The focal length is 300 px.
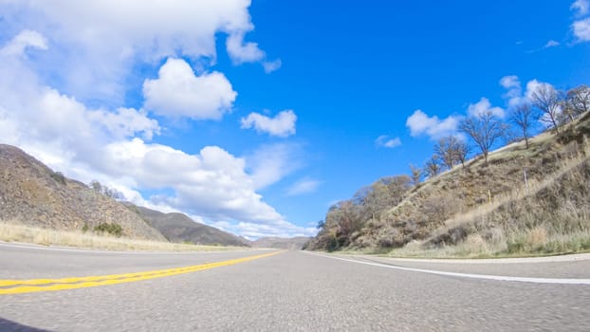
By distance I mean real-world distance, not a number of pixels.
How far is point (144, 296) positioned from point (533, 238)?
9772 millimetres

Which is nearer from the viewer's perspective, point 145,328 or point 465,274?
point 145,328

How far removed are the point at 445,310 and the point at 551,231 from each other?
393 inches

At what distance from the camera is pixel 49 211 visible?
41.5 metres

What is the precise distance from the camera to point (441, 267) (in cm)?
654

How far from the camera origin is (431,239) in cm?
2062

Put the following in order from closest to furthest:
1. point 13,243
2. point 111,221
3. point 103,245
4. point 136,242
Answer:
point 13,243 → point 103,245 → point 136,242 → point 111,221

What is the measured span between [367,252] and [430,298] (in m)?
33.1

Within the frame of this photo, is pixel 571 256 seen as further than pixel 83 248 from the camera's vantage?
No

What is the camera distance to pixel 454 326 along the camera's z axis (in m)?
1.71

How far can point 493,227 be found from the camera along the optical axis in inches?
527

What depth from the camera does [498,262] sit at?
6.60 meters

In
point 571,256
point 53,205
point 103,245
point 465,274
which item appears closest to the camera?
point 465,274

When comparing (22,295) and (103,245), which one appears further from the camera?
(103,245)

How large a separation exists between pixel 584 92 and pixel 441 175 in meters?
31.3

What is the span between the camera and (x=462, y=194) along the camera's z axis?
36.7m

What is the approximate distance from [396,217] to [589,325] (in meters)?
44.3

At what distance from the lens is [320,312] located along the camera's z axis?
2.23 metres

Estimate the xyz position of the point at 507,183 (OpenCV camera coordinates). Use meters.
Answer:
(23.72, 1.95, 33.56)

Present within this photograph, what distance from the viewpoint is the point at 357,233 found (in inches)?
2418

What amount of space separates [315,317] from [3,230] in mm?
14618

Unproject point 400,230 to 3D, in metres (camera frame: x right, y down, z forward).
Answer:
(11.48, 6.95, 32.72)

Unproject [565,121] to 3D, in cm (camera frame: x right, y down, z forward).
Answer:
(4968, -809, 5528)
